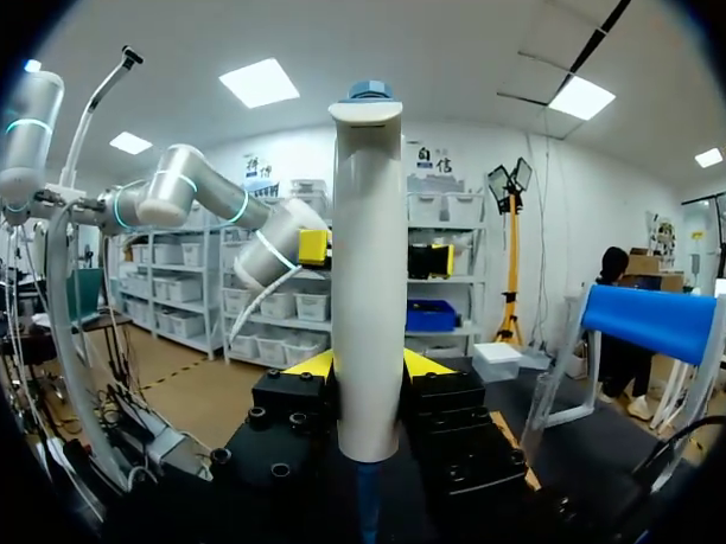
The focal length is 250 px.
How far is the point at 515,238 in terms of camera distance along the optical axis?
5.509 ft

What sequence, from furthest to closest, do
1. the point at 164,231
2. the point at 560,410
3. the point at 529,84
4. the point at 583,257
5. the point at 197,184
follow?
the point at 164,231 → the point at 583,257 → the point at 529,84 → the point at 197,184 → the point at 560,410

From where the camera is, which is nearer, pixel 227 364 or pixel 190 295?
pixel 227 364

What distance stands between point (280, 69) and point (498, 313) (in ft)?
9.91

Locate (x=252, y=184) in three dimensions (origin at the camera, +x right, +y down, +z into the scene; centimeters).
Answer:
(-131.3, -101.6, 261.4)

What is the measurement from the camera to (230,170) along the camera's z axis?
2.68 m

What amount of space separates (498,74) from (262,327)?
3.25 m

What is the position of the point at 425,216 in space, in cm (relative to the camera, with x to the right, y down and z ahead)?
(48.7, -43.6, 188.8)

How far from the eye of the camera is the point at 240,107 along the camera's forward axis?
2.02 metres

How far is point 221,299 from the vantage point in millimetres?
2109

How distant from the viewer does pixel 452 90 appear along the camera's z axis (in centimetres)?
175.0

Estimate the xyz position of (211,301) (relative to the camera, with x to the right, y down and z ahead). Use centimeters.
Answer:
(-161.8, 33.3, 232.1)

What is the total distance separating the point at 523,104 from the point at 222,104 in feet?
10.22

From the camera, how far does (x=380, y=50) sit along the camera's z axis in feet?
4.39

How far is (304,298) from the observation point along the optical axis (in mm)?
2046

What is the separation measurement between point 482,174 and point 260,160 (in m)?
2.52

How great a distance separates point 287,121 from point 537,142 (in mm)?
2964

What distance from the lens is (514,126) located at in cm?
210.3

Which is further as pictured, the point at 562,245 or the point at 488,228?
the point at 562,245

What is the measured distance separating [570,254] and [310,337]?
9.571 ft

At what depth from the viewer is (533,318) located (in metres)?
2.17

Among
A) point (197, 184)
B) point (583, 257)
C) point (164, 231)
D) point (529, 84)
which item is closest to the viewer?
point (197, 184)

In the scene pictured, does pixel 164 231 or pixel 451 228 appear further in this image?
pixel 164 231
